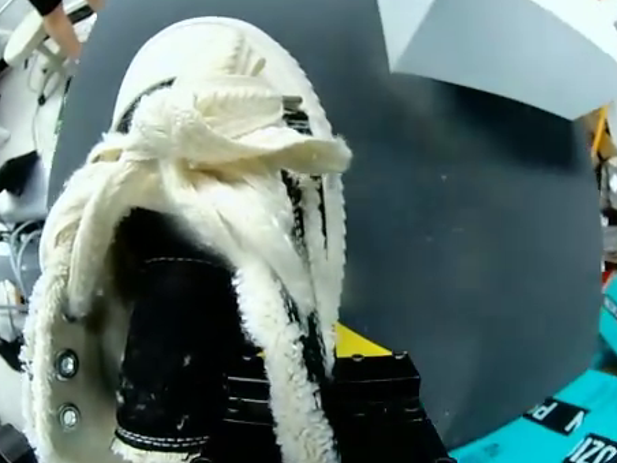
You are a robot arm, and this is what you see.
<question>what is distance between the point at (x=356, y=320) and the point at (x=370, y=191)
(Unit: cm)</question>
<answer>It's about 10.4 cm.</answer>
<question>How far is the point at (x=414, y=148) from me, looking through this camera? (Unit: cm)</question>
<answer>Close to 23.5 cm.</answer>
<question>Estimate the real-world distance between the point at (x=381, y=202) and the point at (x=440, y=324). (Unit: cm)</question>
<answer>That's roughly 11.9 cm.</answer>
